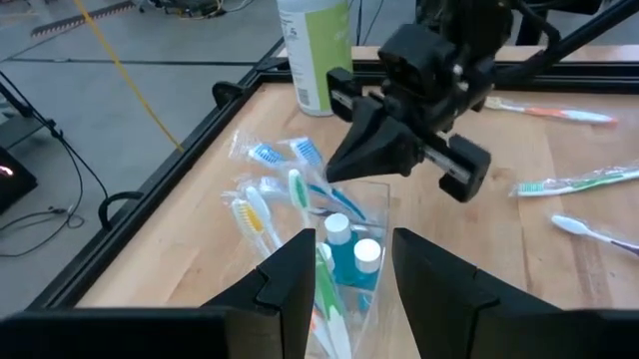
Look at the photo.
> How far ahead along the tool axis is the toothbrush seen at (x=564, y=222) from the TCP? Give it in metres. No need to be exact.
0.22 metres
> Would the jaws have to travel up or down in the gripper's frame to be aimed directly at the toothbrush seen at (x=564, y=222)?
Down
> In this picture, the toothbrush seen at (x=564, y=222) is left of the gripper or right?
Right
